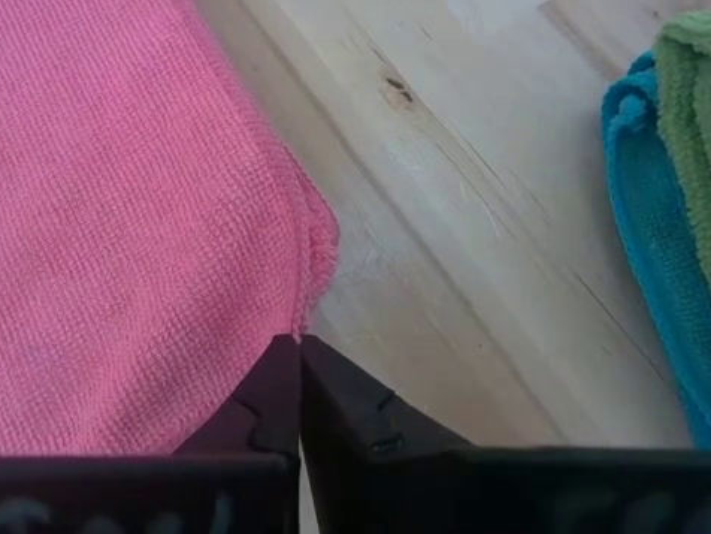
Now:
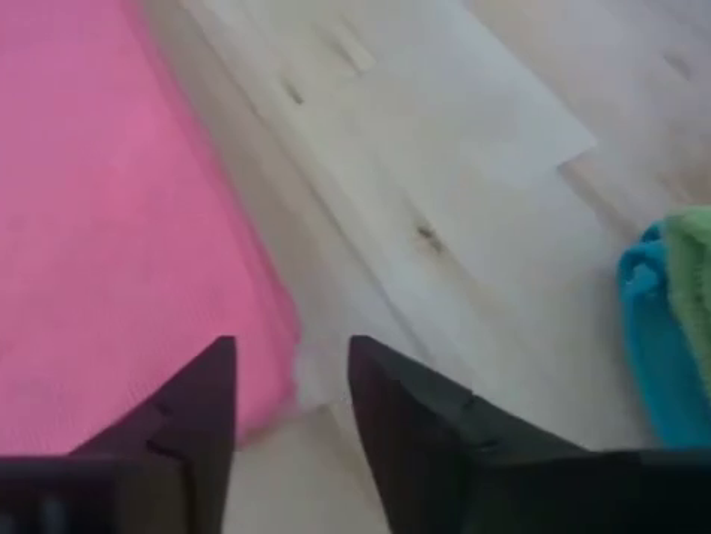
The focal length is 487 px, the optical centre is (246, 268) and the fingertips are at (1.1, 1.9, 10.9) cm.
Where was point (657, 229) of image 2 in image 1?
[646, 57]
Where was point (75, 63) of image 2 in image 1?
out of view
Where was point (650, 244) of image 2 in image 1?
[637, 75]
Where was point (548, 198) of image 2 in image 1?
[528, 38]
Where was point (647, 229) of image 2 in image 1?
[634, 61]
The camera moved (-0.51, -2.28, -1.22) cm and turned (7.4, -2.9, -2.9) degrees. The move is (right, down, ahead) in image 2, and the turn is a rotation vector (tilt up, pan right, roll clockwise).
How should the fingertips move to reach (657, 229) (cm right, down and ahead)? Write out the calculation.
In image 1: (646, 57)
Lens distortion: small
Corrected for the turn = (646, 57) rotated by (-7.4, 2.9, 2.9) degrees = (679, 141)
Shift in y = 141 − 229 = -88 px
Pixels from centre = 141 − 268 = -127 px
Depth = (focal length × move down − pixels from centre × move ahead) / shift = (487 × (-2.28) − (-127) × (-1.22)) / (-88) = (-1110.36 − 154.94) / (-88) = -1265.3 / (-88) = 14.4 cm
Right of the camera ≈ 12.4 cm
Down from the camera ≈ -1.2 cm
From the fingertips = (right, down, depth) − fingertips = (12.4, -1.2, 14.4) − (1.1, 1.9, 10.9) = (11.3, -3.1, 3.5) cm
Between the fingers? no
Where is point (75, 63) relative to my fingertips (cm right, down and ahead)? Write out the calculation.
In image 1: out of view, so can't triangulate
Estimated depth ≈ 20.0 cm
Right of the camera = (x − centre x) × depth / focal length = (75 − 246) × 20.0 / 487 = -7.0 cm
Down from the camera = (y − centre y) × depth / focal length = (63 − 268) × 20.0 / 487 = -8.4 cm
From the fingertips = (right, down, depth) − fingertips = (-7.0, -8.4, 20.0) − (1.1, 1.9, 10.9) = (-8.1, -10.3, 9.1) cm
Between the fingers? no
